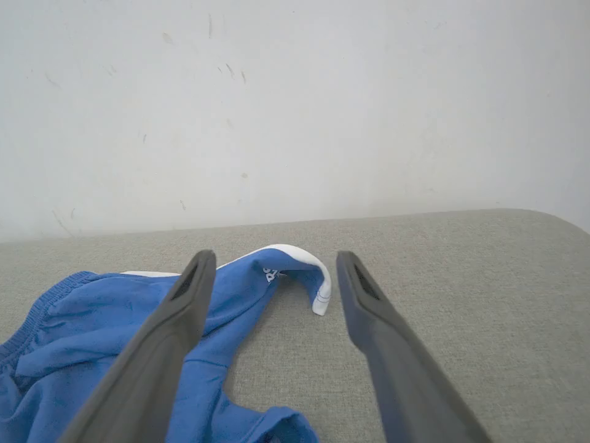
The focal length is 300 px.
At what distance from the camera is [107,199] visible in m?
0.548

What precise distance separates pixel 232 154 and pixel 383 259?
0.299m

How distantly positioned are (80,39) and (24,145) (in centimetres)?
22.2

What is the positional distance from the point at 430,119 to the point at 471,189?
14.1 centimetres

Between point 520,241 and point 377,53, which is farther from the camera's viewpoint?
point 377,53

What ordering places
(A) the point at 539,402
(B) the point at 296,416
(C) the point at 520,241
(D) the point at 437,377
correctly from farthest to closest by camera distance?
(C) the point at 520,241
(A) the point at 539,402
(B) the point at 296,416
(D) the point at 437,377

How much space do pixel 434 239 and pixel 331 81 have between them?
0.259m

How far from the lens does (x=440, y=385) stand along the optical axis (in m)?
0.060

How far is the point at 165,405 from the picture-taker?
6.3 cm

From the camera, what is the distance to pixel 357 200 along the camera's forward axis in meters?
0.529

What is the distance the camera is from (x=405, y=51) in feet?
1.393

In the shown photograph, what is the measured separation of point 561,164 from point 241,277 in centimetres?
53.5

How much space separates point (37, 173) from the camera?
1.730ft

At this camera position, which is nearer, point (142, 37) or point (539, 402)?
point (539, 402)

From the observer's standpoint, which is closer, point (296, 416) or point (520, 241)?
point (296, 416)

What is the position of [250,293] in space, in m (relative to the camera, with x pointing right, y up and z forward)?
(-0.038, -0.062, 0.256)

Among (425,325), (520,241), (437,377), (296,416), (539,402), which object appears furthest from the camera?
(520,241)

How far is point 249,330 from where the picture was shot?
0.836 feet

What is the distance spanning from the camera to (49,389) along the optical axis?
0.191 meters

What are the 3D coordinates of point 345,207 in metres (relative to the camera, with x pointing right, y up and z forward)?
(0.088, 0.026, 0.537)

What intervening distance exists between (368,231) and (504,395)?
9.18 inches

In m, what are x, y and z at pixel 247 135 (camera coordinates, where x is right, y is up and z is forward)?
(-0.075, 0.136, 0.484)

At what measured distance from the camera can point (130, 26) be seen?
41.8 centimetres
